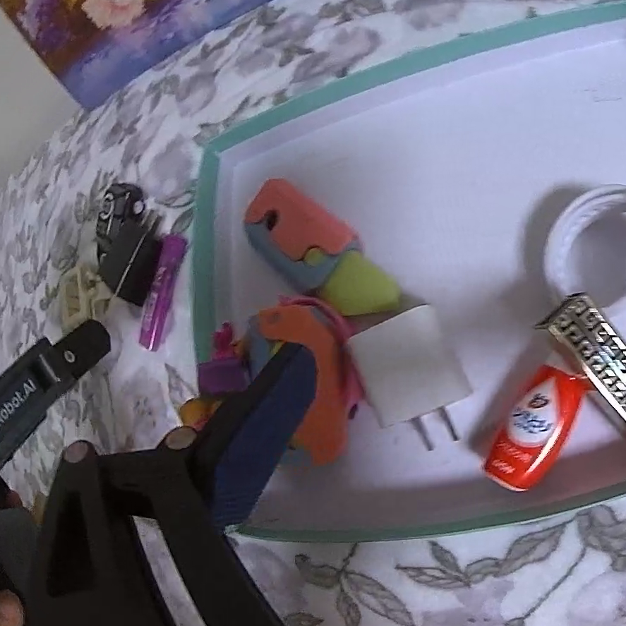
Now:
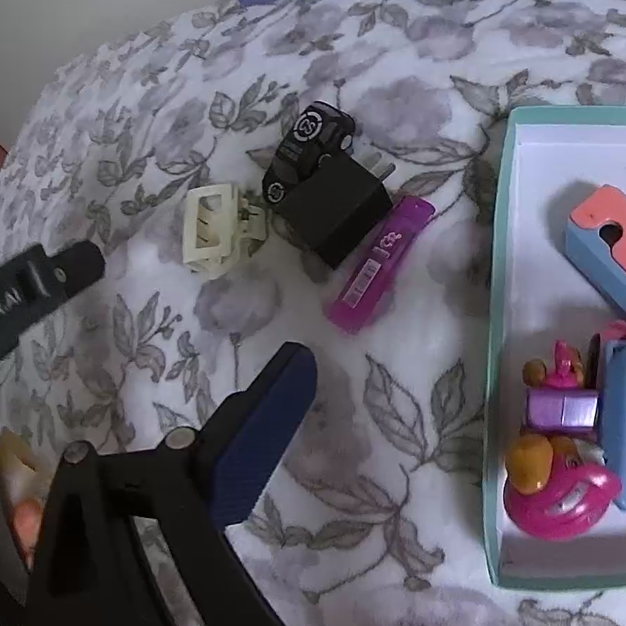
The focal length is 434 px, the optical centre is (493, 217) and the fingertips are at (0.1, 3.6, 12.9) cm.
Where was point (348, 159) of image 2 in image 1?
[135, 221]
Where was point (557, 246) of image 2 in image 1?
[252, 243]
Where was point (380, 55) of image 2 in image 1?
[160, 124]
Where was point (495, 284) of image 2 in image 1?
[196, 289]
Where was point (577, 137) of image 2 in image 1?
[268, 143]
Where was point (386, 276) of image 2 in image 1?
[164, 301]
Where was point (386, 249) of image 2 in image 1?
[159, 281]
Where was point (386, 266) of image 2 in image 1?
[161, 294]
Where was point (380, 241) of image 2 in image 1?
[156, 276]
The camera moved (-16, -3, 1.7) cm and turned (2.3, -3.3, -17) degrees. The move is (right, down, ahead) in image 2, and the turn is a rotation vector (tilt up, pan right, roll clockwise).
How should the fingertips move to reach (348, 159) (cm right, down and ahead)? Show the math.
Match in image 1: (135, 221)
Lens distortion: too large to triangulate
Depth by eye ~ 22.9 cm
Right of the camera ~ -8.0 cm
Down from the camera ~ -3.2 cm
From the fingertips = (right, down, depth) - fingertips = (-8.0, -3.2, 22.9) - (0.1, 3.6, 12.9) = (-8.1, -6.8, 10.0) cm
Between the fingers? no
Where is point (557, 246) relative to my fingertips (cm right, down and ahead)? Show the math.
Match in image 1: (252, 243)
Lens distortion: too large to triangulate
Depth by eye ~ 22.2 cm
Right of the camera = (x - centre x) * depth / focal length = (557 - 493) * 22.2 / 434 = 3.3 cm
Down from the camera = (y - centre y) * depth / focal length = (246 - 217) * 22.2 / 434 = 1.5 cm
From the fingertips = (right, down, depth) - fingertips = (3.3, 1.5, 22.2) - (0.1, 3.6, 12.9) = (3.2, -2.1, 9.3) cm
Between the fingers? no
